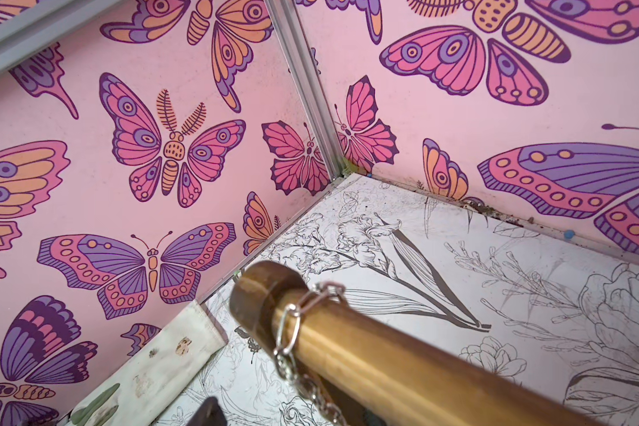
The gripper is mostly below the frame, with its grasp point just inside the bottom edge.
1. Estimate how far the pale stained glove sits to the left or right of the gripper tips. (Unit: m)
left 0.245
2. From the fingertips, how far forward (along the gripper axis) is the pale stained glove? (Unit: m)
0.208
